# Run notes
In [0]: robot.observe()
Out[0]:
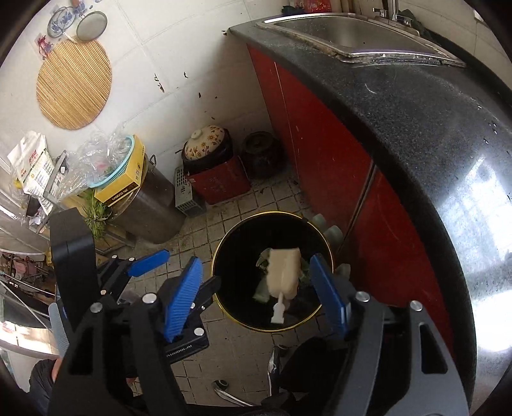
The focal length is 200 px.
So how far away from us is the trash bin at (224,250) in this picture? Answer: 42.9 centimeters
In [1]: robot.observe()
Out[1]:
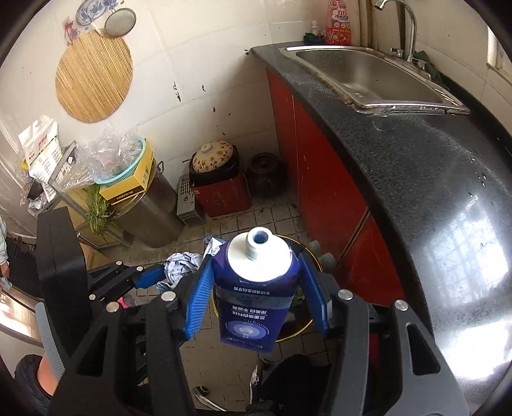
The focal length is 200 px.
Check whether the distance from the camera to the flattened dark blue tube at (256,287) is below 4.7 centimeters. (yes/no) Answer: No
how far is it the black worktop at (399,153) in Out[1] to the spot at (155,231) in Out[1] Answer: 109.1 centimeters
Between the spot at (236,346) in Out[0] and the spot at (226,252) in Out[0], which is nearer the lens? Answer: The spot at (226,252) in Out[0]
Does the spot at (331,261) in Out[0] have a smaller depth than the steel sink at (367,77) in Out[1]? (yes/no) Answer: Yes
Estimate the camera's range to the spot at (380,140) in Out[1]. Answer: 19.9 centimeters
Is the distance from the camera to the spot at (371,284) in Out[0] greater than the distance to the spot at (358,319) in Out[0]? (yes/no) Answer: Yes
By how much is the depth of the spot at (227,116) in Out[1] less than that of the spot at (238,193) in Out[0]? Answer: 15.2 centimeters
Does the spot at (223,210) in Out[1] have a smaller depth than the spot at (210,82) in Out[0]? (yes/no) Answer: No
